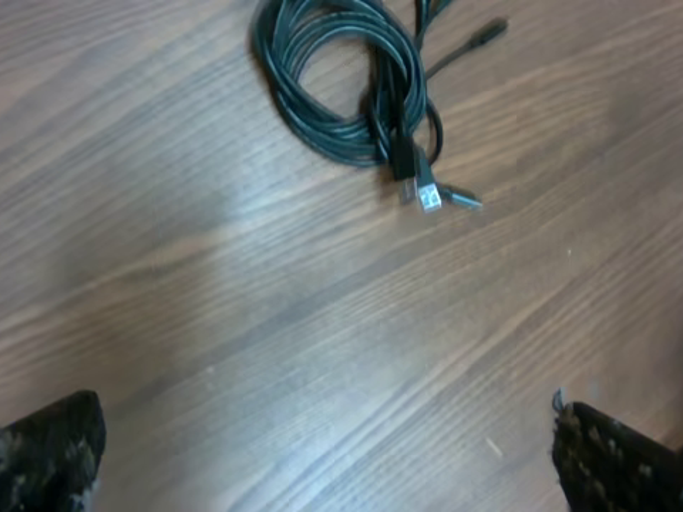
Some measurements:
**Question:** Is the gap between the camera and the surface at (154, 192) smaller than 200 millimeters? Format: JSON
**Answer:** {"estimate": false}

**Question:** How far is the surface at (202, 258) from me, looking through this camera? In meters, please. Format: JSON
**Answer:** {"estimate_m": 0.291}

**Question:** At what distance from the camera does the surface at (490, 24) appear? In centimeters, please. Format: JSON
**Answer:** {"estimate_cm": 33.2}

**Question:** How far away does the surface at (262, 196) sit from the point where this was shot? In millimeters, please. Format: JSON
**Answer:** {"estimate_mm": 297}

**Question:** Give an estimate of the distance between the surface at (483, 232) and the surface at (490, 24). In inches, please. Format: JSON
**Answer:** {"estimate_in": 5.9}

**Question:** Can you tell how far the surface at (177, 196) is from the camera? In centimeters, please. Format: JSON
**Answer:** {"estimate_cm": 28.3}

